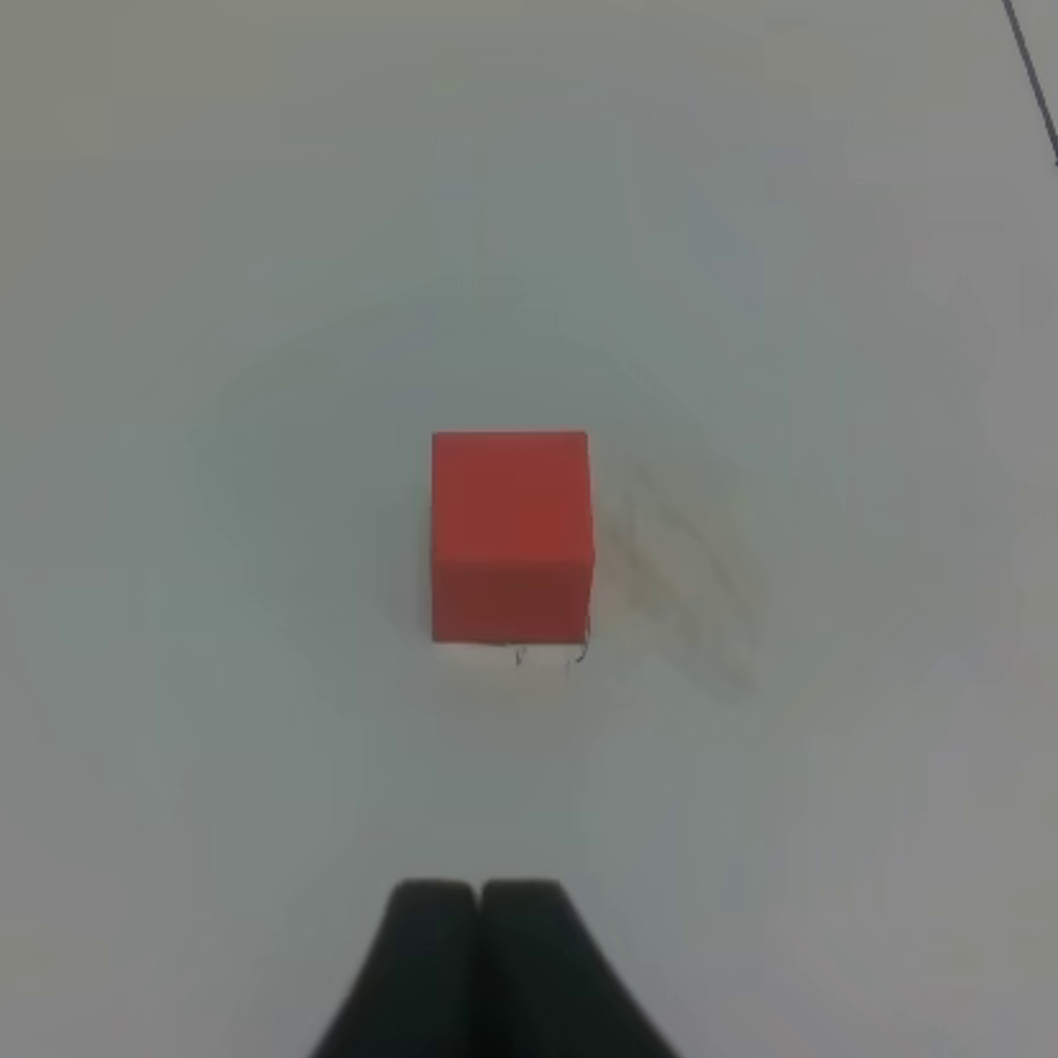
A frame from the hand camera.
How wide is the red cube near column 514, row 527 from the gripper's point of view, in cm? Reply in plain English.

In reality, the red cube near column 514, row 527 is 3.8 cm wide.

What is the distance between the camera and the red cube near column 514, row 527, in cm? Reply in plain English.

The red cube near column 514, row 527 is at a depth of 37.0 cm.

